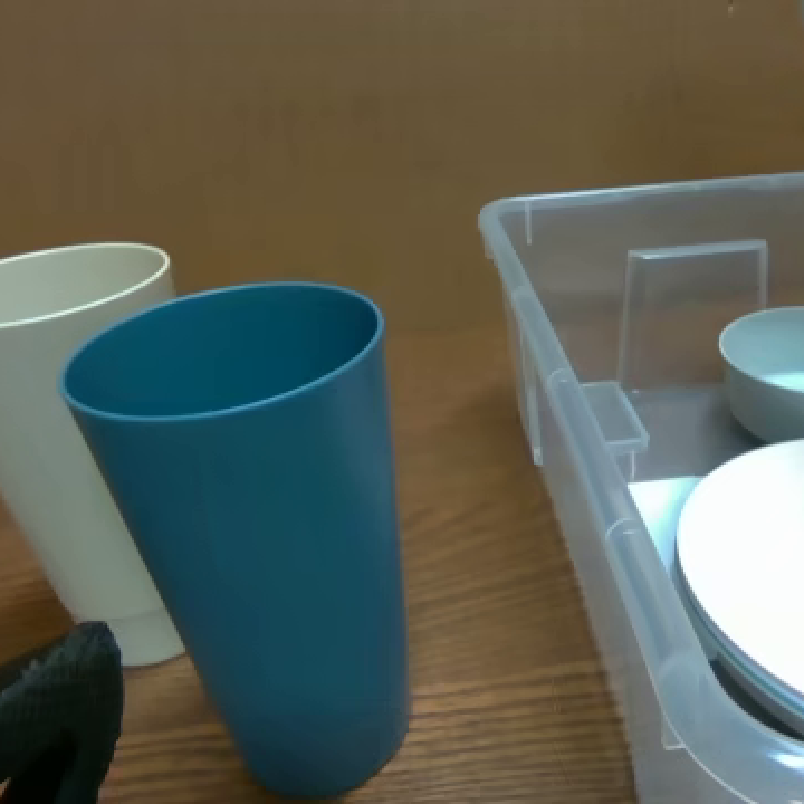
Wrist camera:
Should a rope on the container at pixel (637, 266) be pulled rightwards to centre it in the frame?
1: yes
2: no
2
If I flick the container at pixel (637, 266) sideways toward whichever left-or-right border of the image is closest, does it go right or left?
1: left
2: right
2
